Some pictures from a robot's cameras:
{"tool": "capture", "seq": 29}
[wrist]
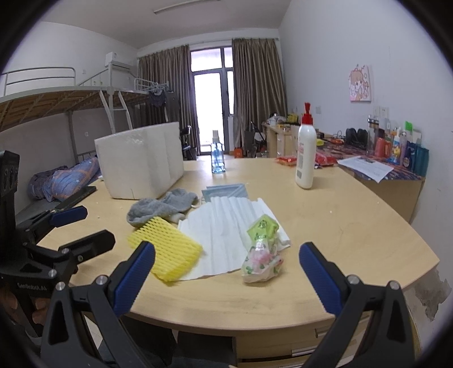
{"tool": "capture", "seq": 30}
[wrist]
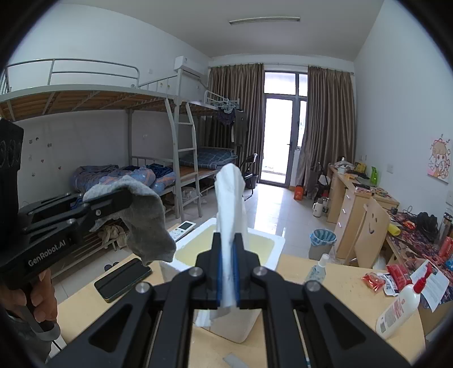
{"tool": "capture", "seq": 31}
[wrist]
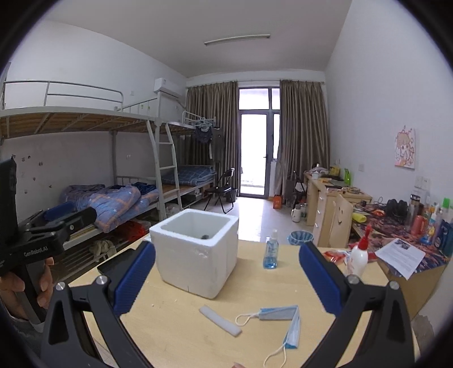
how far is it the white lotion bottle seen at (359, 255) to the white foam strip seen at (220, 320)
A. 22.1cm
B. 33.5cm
B
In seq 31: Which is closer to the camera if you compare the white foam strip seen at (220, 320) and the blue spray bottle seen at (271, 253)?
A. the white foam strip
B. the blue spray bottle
A
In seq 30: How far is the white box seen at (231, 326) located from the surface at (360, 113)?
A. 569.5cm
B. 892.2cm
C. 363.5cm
C
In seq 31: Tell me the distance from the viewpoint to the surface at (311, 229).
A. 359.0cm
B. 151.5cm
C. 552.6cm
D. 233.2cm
D
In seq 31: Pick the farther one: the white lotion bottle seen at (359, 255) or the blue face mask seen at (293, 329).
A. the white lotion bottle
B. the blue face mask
A
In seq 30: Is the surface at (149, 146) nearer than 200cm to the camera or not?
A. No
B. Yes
A
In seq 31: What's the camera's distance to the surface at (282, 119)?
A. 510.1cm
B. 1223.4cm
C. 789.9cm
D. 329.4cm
D
